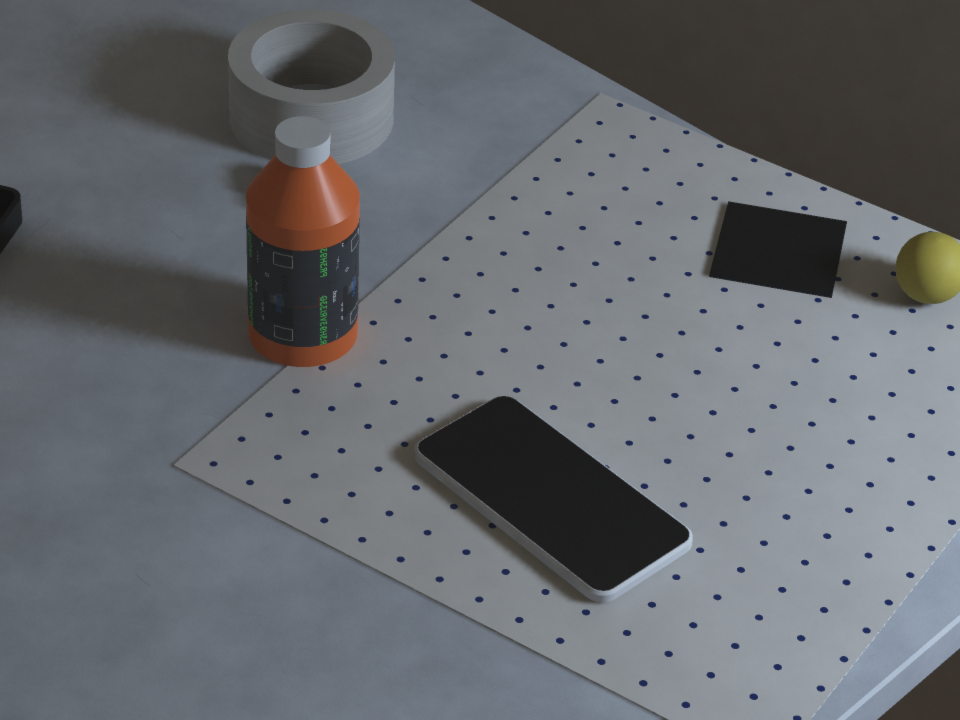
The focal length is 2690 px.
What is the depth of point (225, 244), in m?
1.617
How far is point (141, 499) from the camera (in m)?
1.446
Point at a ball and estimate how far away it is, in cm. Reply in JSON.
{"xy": [929, 267], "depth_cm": 157.0}
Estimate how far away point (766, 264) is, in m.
1.617
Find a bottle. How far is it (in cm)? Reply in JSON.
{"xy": [302, 250], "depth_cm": 147.8}
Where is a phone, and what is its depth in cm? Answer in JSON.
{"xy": [554, 498], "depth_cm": 144.7}
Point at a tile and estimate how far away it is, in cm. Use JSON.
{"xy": [778, 249], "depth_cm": 162.9}
